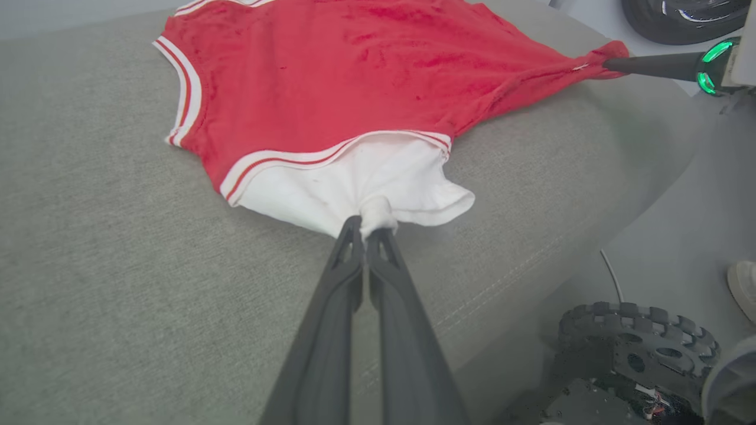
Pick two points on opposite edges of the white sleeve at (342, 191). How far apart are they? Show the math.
Physical span ≈ 12.1 cm
Edge pixels: (248, 208), (443, 173)
Apparent span = √((443 − 248)² + (208 − 173)²) = 198 px
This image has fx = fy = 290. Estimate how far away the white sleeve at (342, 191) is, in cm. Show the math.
Depth = focal length × physical span / apparent span = 290 × 12.1 / 198 = 17.7 cm
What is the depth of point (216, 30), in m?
0.29
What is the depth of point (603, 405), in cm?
37.2
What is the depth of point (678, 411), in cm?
36.6
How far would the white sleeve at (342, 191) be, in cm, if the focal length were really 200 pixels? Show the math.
Depth = focal length × physical span / apparent span = 200 × 12.1 / 198 = 12.2 cm
